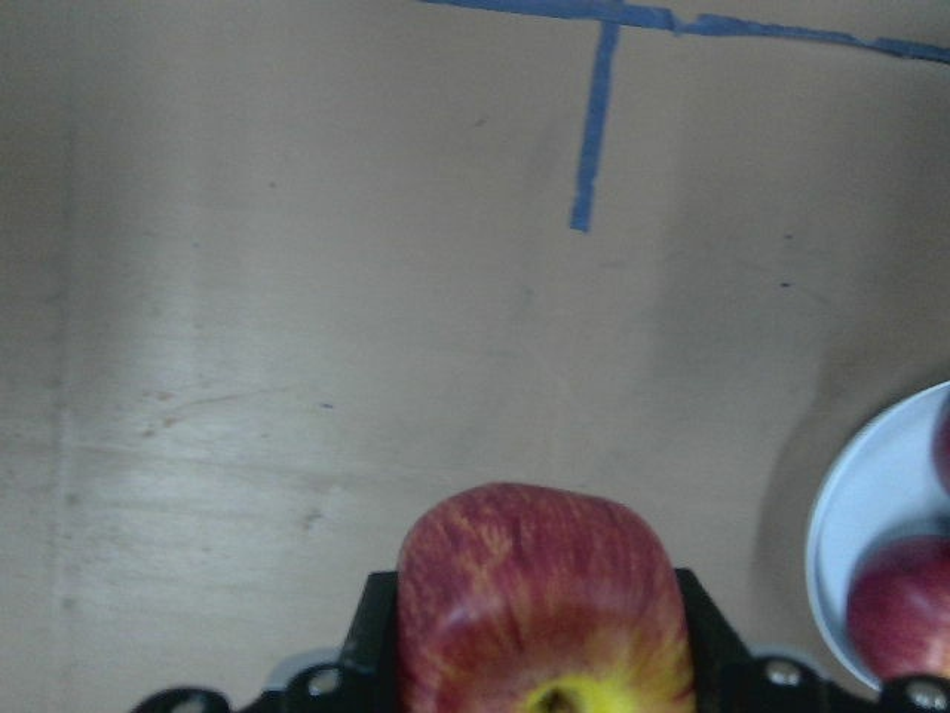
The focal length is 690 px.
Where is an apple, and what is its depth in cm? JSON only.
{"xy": [539, 600], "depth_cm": 11.9}
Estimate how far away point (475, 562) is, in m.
0.124
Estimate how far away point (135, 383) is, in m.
0.343
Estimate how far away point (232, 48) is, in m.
0.322
